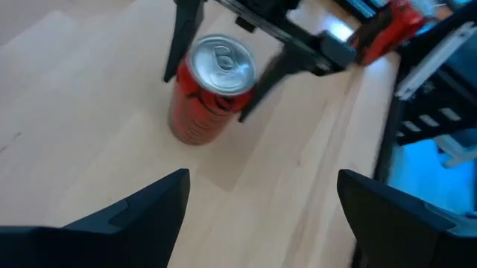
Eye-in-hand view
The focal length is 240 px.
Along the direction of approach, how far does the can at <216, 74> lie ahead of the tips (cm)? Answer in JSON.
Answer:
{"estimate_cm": 9.4}
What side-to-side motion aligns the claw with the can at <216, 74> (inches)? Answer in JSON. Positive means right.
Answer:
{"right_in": -1.1}
